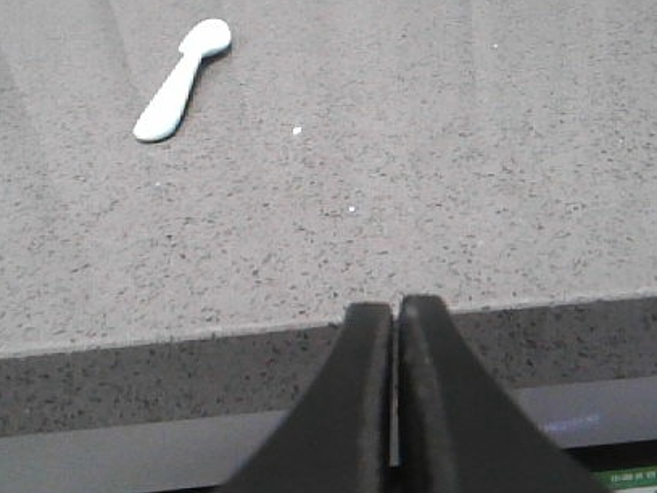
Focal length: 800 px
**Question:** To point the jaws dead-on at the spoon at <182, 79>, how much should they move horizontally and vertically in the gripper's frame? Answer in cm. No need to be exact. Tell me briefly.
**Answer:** Shift 11 centimeters left and 6 centimeters down.

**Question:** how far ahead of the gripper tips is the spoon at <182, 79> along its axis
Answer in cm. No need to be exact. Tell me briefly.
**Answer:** The spoon at <182, 79>: 35 centimeters.

